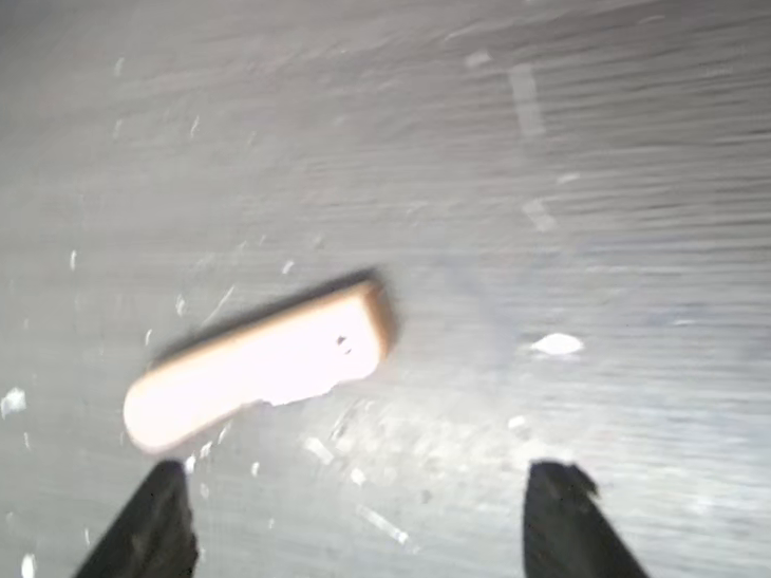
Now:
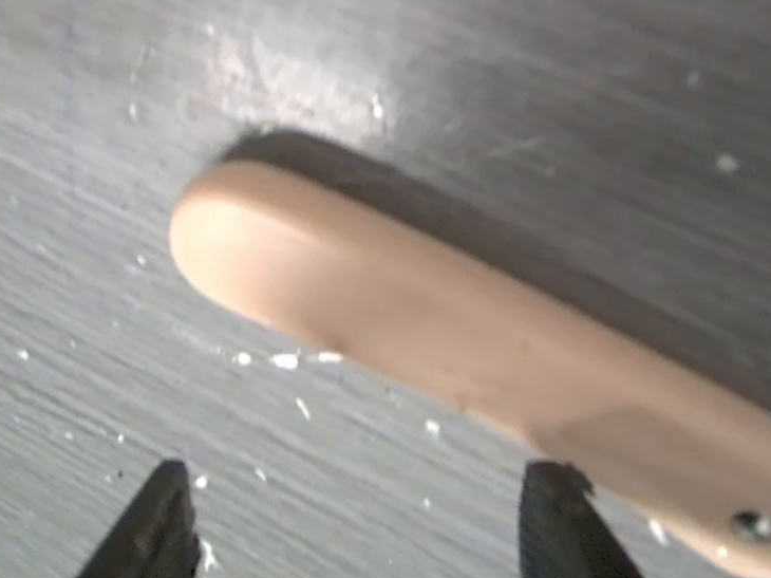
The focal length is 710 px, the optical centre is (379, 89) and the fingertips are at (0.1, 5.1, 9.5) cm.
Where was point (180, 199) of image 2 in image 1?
[127, 390]
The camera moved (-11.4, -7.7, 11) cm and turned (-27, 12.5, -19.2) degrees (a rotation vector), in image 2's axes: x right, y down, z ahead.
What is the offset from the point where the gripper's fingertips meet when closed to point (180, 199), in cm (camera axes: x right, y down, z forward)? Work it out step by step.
Match in image 1: (127, 390)
Lens distortion: small, but non-square pixels can throw off triangulation
Depth by eye ≈ 11.0 cm
Right of the camera = (x − centre x) × depth ÷ focal length = (180 − 379) × 11.0 ÷ 710 = -3.1 cm
Down from the camera = (y − centre y) × depth ÷ focal length = (199 − 89) × 11.0 ÷ 710 = 1.7 cm
Offset = (right, down, depth) − fingertips = (-3.1, 1.7, 11.0) − (0.1, 5.1, 9.5) = (-3.2, -3.4, 1.5) cm
Would the fingertips close on that exact spot? no
